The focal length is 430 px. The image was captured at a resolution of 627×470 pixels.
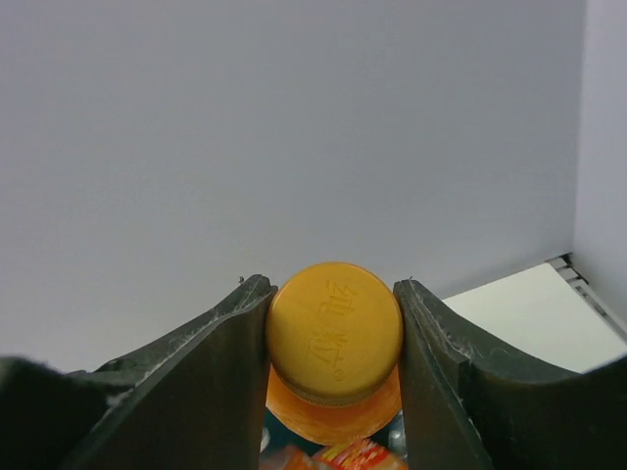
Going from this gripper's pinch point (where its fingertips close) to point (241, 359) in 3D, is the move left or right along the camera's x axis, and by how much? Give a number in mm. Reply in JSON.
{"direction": "left", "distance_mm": 24}

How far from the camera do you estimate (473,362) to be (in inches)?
2.82

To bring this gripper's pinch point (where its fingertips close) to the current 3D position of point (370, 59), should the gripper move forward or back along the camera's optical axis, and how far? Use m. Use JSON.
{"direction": "forward", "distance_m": 0.331}

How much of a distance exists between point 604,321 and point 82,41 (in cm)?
73.2

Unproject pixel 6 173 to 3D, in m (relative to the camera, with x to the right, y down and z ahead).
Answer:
(-0.348, -0.070, 0.503)

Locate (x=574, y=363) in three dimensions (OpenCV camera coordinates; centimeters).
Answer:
(35.0, 17.3, 54.3)

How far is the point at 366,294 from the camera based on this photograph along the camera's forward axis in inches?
4.55

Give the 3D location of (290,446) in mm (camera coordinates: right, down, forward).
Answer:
(-18, 168, 339)

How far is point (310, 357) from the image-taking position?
108mm

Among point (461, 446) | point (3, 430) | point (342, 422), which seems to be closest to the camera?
point (3, 430)

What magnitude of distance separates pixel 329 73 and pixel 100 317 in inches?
18.67

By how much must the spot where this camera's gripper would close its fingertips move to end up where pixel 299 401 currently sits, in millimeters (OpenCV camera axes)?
(-11, 30, -27)

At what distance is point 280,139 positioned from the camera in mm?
522

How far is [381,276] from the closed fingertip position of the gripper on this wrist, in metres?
0.530

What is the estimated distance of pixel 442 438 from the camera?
8.0 centimetres

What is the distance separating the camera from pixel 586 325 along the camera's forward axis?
579mm

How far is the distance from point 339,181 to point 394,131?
96 millimetres

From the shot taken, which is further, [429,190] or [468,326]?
[429,190]

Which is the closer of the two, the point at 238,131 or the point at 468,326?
the point at 468,326

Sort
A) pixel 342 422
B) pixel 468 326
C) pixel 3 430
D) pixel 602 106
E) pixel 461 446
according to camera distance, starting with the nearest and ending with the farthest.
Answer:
1. pixel 3 430
2. pixel 461 446
3. pixel 468 326
4. pixel 342 422
5. pixel 602 106

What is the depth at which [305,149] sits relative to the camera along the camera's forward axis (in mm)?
533

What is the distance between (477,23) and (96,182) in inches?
19.08

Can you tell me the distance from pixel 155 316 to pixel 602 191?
672 mm

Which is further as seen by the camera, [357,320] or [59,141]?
[59,141]

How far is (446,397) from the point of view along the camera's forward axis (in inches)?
3.04

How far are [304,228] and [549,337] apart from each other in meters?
0.383

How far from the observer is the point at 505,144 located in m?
0.566
